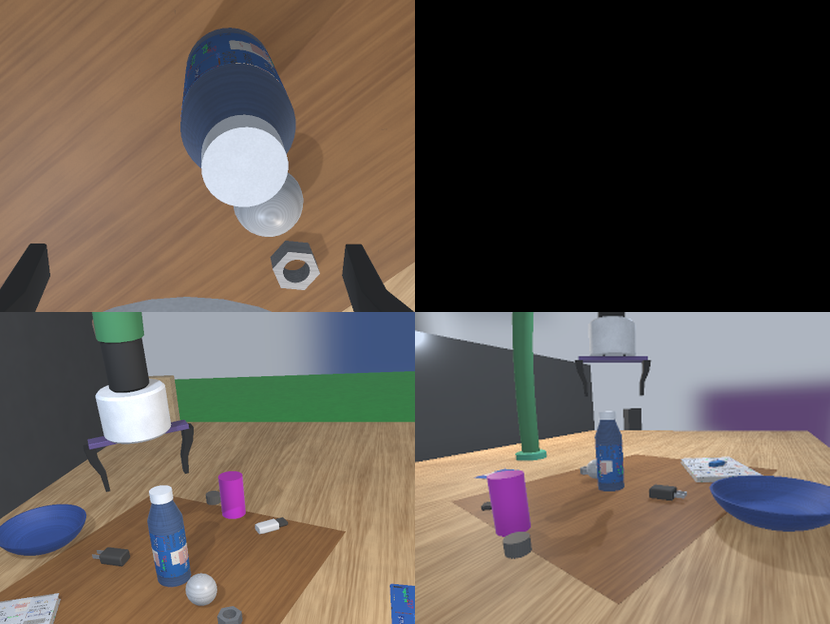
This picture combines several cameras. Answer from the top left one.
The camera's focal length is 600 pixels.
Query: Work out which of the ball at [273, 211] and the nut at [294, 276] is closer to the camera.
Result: The ball
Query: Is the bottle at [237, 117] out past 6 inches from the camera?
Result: Yes
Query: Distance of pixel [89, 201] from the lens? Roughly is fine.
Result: Approx. 14 inches
